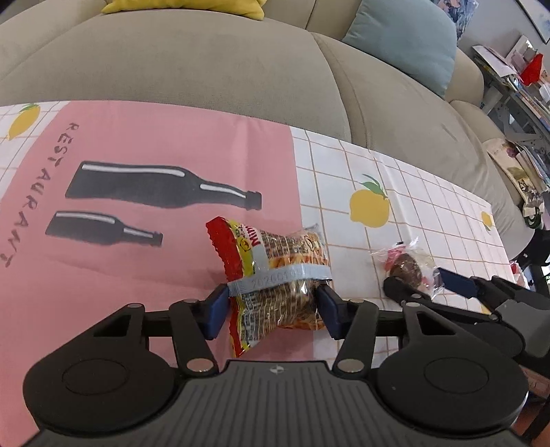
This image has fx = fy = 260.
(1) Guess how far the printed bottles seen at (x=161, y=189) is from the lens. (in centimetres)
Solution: Roughly 19.4 cm.
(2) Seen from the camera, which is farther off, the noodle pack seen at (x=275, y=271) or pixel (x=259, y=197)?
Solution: Farther: pixel (x=259, y=197)
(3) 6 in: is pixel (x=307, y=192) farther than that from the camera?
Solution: Yes.
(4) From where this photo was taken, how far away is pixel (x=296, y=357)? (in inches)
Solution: Roughly 6.4 in.
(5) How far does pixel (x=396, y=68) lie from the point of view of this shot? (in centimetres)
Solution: It's 69.2 cm away.
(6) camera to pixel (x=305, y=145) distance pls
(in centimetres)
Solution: I'd estimate 28.3 cm.
